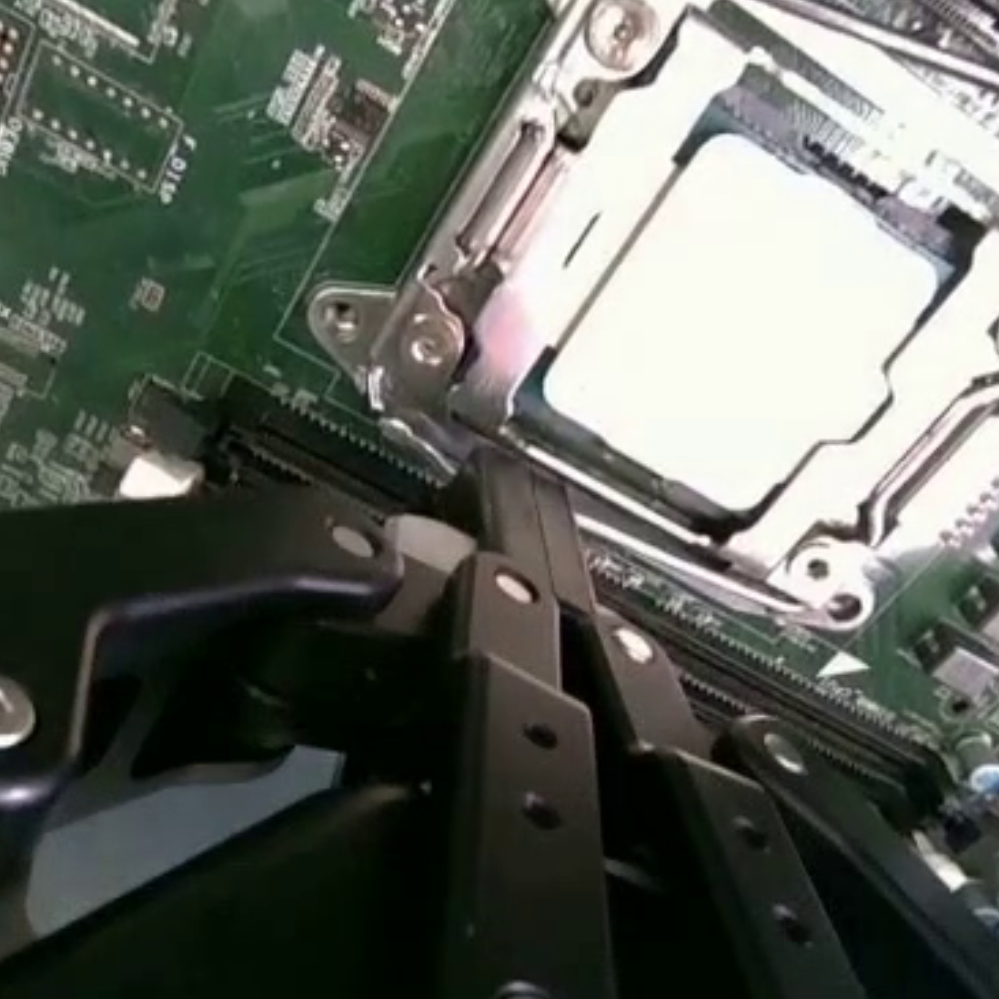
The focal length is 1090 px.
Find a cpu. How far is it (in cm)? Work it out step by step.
Pixel: (732, 315)
Edges: (656, 470), (839, 195)
Span in pixels = √((839 - 656)² + (470 - 195)²) = 330 px
Real span ≈ 4.3 cm
Depth = focal length × real span / span in pixels = 1090 × 4.3 / 330 = 14.2 cm
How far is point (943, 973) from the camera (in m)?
0.094
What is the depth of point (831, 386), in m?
0.151
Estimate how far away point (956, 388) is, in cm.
15.2
